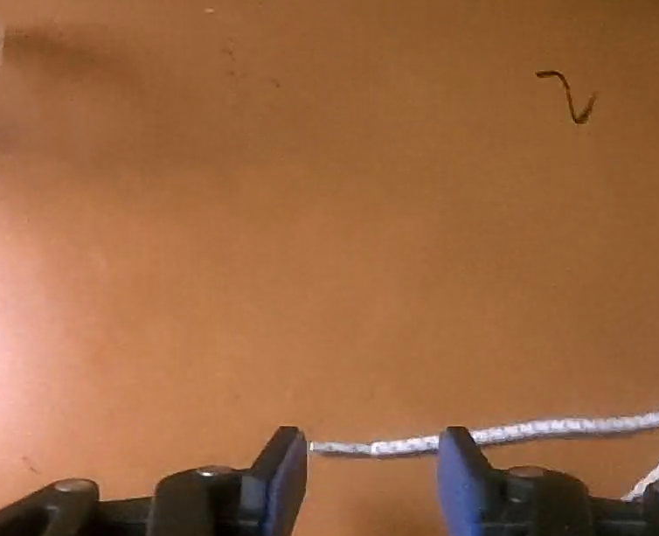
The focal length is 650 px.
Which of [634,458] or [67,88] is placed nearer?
[634,458]

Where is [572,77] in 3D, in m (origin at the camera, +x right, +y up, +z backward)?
(0.115, 0.092, -0.288)

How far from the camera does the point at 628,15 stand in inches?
12.52

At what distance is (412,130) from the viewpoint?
0.260 m

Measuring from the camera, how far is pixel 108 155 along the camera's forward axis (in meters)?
0.237

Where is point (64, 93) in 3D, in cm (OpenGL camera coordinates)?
(-11.0, 7.2, -24.7)

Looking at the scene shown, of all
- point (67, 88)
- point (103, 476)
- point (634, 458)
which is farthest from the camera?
point (67, 88)

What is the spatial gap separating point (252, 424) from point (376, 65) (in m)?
0.160

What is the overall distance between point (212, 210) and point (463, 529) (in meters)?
0.159

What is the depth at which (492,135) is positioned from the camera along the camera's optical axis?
0.265m

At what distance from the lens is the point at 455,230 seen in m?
0.243

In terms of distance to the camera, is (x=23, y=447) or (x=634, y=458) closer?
(x=23, y=447)

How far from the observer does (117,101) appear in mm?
248

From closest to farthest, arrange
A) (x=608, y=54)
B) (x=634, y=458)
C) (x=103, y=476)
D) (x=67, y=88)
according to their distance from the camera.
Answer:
(x=103, y=476) < (x=634, y=458) < (x=67, y=88) < (x=608, y=54)

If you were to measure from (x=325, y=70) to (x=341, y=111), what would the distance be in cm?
2.3

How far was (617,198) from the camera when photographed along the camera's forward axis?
261 mm

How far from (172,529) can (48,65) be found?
22.9cm

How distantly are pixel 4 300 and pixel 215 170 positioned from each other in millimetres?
91

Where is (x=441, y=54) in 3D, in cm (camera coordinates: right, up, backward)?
(5.0, 9.7, -28.1)

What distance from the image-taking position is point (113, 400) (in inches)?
7.85

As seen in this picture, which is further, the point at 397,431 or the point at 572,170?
the point at 572,170

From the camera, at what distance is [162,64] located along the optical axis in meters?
0.258

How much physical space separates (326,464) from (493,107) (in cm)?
16.6
